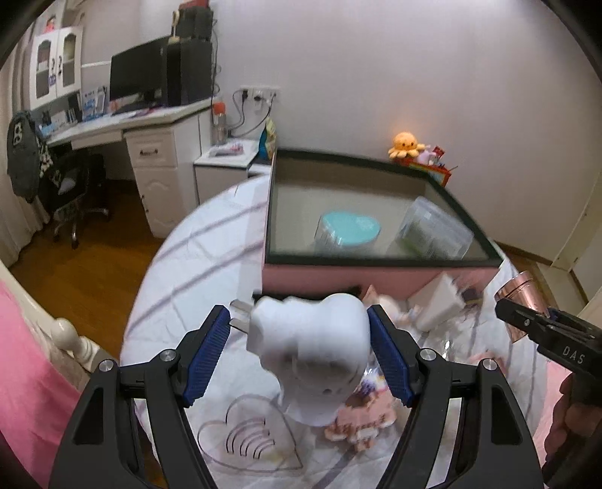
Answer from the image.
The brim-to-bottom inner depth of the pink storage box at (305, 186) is 2 in.
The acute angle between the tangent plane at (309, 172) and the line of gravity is 13 deg.
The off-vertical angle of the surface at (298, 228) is 89 deg.
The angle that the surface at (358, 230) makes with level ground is 4 deg.
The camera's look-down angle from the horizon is 41 deg.
